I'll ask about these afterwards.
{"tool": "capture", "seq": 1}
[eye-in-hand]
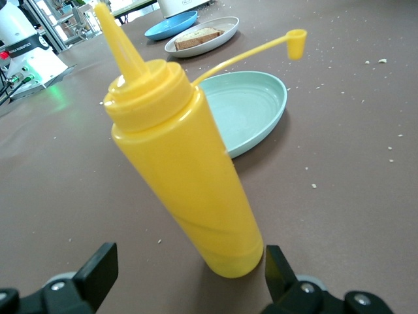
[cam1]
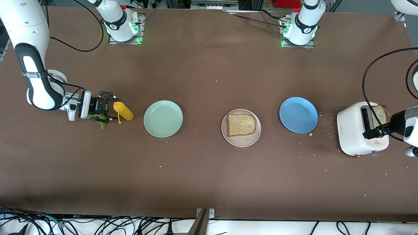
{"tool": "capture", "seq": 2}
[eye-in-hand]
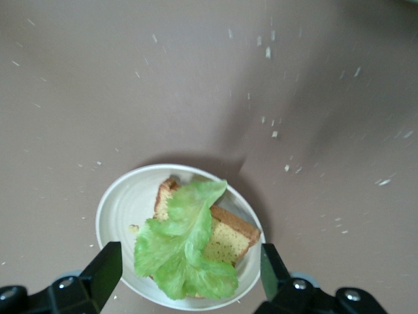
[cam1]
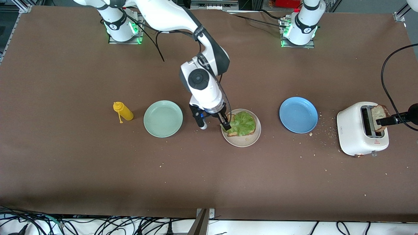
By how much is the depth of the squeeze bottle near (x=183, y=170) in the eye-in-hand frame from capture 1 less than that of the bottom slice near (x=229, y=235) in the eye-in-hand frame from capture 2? 5.7in
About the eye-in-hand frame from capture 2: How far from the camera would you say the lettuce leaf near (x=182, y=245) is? About 9.7in
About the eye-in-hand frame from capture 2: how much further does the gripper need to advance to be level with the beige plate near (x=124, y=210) About 5.5in
